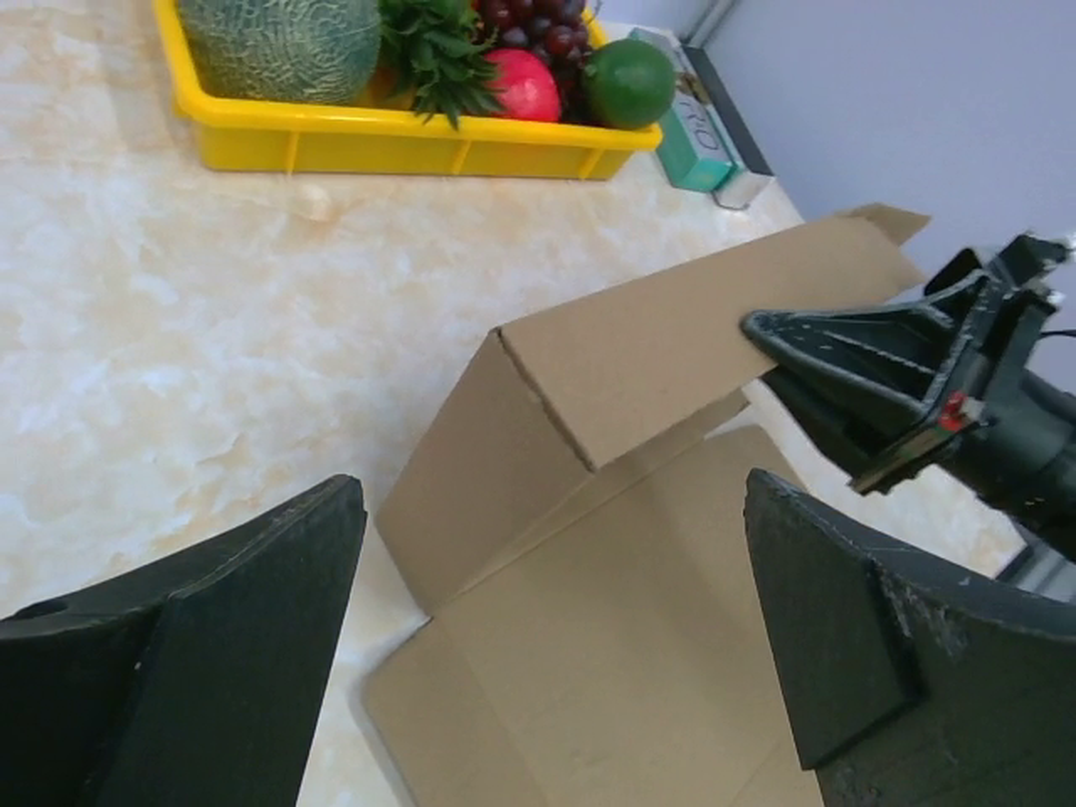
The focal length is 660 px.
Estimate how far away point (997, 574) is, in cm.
59.9
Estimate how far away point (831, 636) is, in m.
0.101
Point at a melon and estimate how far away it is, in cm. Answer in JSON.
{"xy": [296, 51], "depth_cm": 38.0}
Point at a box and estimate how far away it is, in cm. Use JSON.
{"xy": [589, 668], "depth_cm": 37.6}
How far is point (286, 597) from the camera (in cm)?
10.7
